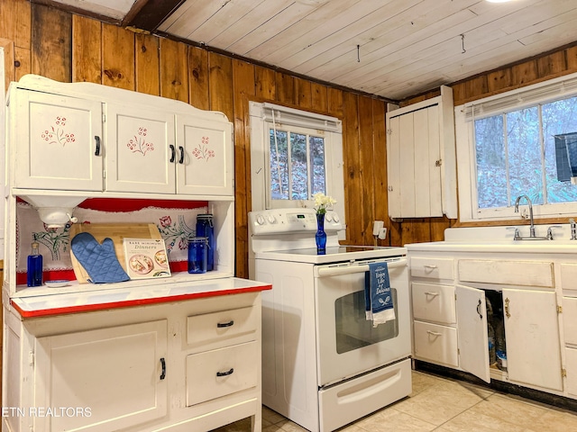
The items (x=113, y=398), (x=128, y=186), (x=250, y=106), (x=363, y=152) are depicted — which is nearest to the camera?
(x=113, y=398)

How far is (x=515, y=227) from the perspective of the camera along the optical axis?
279cm

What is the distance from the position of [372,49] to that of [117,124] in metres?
1.65

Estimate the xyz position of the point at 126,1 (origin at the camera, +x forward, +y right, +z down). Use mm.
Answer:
(1967, -796, -1058)

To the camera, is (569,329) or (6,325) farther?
(569,329)

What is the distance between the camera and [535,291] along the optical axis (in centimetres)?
222

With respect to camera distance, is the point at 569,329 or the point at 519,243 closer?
the point at 569,329

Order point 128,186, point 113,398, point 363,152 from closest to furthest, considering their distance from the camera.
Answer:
point 113,398 → point 128,186 → point 363,152

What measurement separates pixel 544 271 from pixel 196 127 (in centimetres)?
203

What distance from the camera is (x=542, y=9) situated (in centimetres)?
214

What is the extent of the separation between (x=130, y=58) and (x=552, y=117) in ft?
9.00

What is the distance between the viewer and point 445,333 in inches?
101

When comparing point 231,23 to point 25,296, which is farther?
point 231,23

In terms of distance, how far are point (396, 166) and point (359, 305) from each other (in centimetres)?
173

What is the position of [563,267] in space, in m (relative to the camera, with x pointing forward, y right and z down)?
(2.12, 1.46, 0.27)

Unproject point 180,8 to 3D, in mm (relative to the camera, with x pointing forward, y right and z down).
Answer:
(2043, -551, -1062)

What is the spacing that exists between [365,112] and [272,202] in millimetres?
1291

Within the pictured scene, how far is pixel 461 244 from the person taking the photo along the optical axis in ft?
9.07

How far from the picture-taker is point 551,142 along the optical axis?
275 cm

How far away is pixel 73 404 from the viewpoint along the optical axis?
1427 millimetres

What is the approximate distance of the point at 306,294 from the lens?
6.57 ft

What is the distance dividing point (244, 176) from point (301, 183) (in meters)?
0.51

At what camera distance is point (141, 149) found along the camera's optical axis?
6.20 ft
